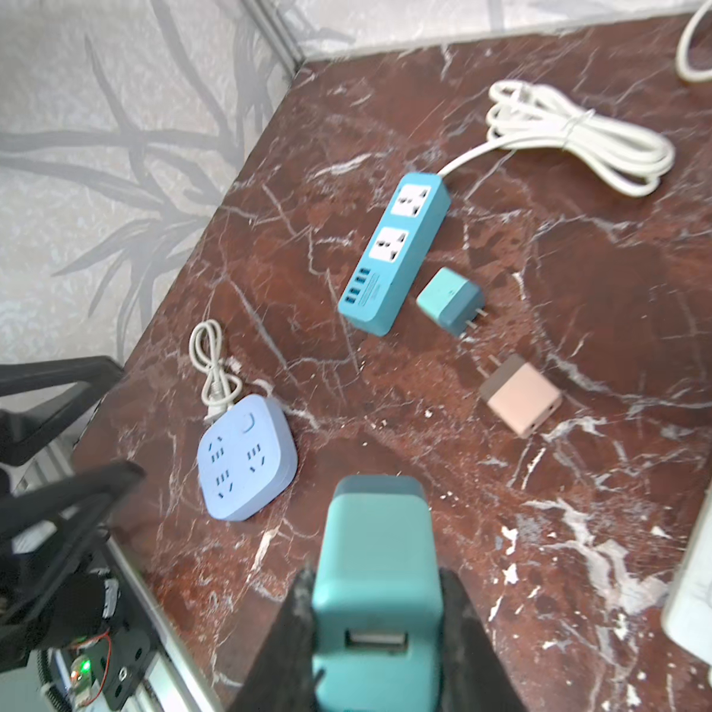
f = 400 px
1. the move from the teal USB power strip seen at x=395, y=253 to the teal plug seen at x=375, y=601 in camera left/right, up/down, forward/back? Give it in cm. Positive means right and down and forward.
(-2.3, +13.9, -31.7)
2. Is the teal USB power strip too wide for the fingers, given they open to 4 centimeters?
yes
